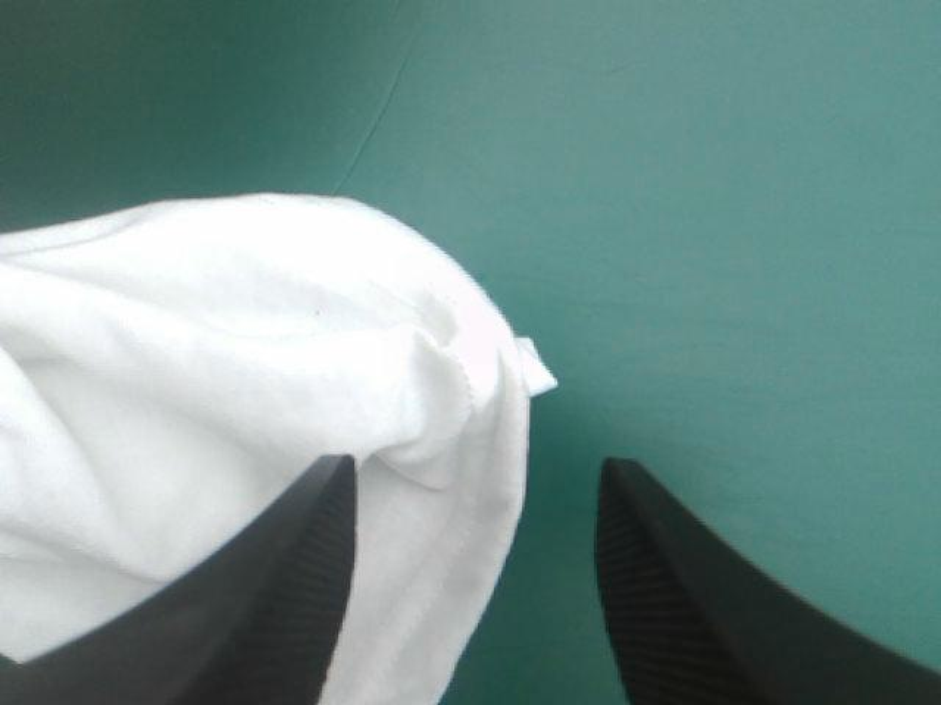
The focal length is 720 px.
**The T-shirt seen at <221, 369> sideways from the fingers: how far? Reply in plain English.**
For the T-shirt seen at <221, 369>: 4.9 cm to the left.

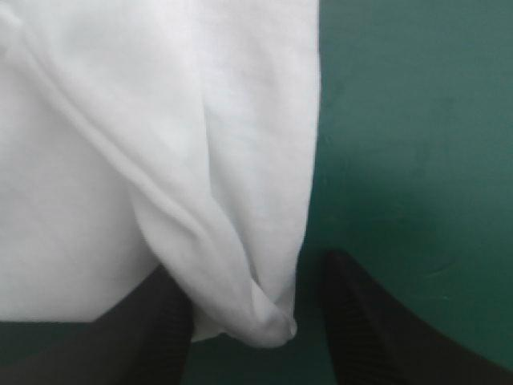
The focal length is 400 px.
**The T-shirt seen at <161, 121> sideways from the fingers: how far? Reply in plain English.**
For the T-shirt seen at <161, 121>: 2.4 cm to the left.

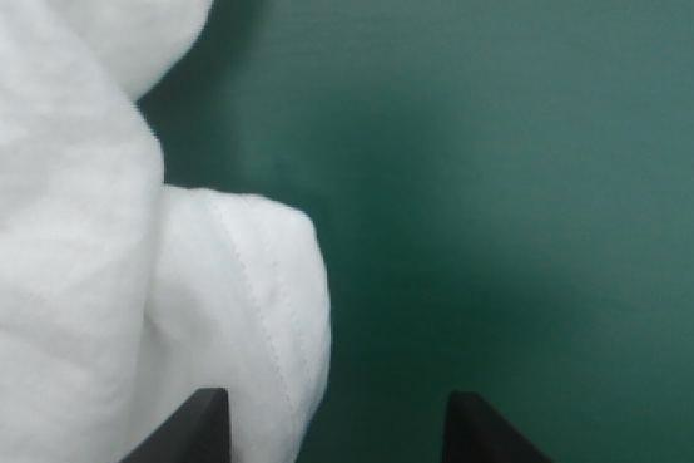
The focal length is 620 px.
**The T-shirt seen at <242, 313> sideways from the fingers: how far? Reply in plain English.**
For the T-shirt seen at <242, 313>: 1.9 cm to the left.

